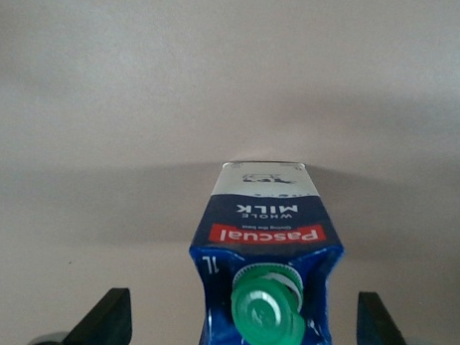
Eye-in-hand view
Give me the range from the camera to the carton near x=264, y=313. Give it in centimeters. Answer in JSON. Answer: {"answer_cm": 15.3}
